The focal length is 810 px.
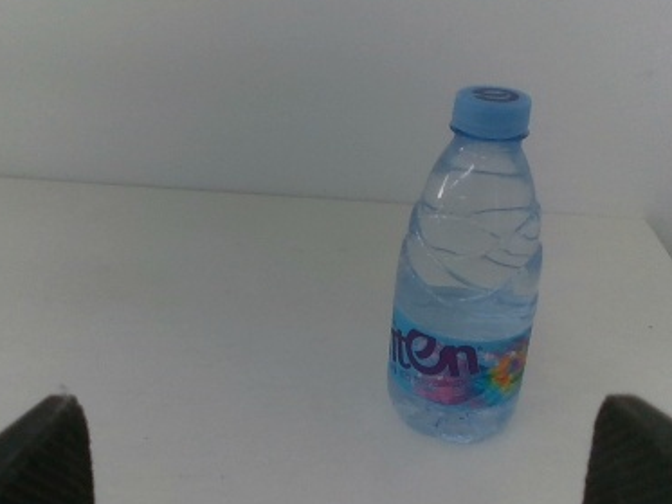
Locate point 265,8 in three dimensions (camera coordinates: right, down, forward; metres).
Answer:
(-0.051, -0.178, 0.591)

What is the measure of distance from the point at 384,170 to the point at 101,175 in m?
0.233

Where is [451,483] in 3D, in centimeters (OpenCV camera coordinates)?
(5.1, 10.3, 37.0)

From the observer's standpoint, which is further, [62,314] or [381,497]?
[62,314]

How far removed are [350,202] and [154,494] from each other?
349 millimetres

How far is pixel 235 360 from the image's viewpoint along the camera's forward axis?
17.51 inches

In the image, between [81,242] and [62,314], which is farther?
[81,242]

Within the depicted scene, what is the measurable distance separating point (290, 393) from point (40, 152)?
359 millimetres

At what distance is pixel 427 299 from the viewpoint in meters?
0.362

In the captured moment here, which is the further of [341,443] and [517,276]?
[341,443]

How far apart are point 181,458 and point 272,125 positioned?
12.88 inches

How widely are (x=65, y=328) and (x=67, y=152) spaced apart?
24.1 cm

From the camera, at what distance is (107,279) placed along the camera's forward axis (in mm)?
518

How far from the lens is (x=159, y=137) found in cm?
64.6

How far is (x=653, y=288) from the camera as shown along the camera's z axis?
21.65 inches

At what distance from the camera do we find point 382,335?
1.563 feet

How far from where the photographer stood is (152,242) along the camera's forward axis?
0.570 meters

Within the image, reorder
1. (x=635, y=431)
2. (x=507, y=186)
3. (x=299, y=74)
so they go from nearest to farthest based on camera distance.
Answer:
(x=635, y=431)
(x=507, y=186)
(x=299, y=74)

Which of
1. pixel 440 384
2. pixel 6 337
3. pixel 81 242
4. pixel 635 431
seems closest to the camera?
pixel 635 431

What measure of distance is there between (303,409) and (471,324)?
102mm

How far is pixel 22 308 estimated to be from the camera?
48.1 centimetres

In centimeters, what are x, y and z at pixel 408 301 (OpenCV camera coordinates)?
(3.2, 2.2, 37.0)

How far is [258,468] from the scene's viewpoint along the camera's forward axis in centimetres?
36.9
